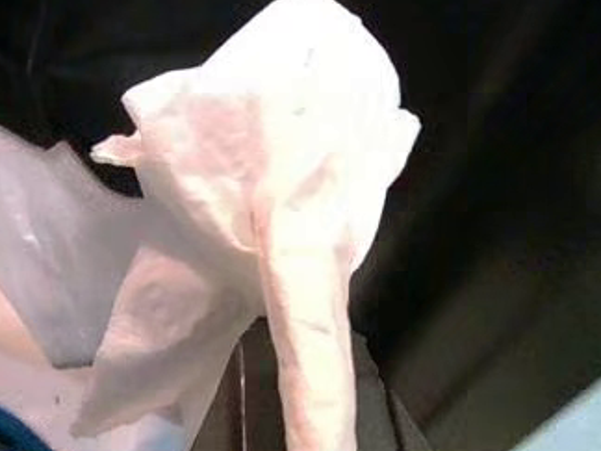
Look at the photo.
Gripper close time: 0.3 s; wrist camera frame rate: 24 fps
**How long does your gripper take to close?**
My gripper takes 0.3 s to close.

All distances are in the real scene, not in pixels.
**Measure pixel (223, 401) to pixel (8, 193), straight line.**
56.9 centimeters.

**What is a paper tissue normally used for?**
It is normally used for wiping things up or blowing your nose.

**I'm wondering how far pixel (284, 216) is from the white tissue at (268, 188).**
0.7 centimeters.

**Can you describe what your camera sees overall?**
A crumpled, very brightly lit white piece that looks like tissue or thin paper stands out in the middle, with a long twisted part running down to the bottom edge. More pale, crumpled material lies to the left, and dark gripper-like parts show at the bottom. Much of the background is black, with a bit of blue in the lower corners.

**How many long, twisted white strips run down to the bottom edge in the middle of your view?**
There is one long, twisted white strip.

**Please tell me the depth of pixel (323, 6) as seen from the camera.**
10.9 centimeters.

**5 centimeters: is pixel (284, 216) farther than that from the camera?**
Yep.

